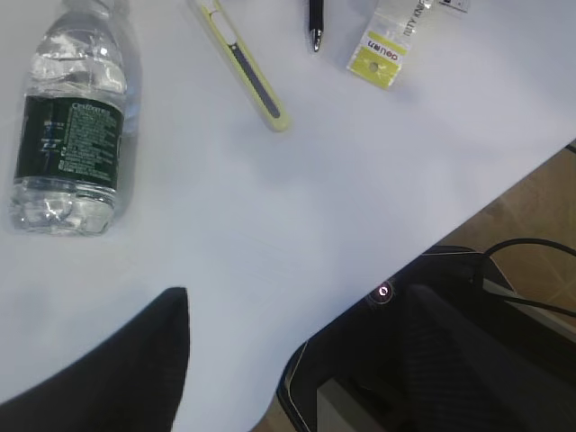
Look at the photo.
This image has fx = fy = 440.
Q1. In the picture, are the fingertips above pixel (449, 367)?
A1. Yes.

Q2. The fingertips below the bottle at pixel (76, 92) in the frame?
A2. Yes.

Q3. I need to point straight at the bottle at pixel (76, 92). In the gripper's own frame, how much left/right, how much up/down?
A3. Left by 136 mm and up by 36 mm.

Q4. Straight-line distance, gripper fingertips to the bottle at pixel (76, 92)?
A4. 231 mm.

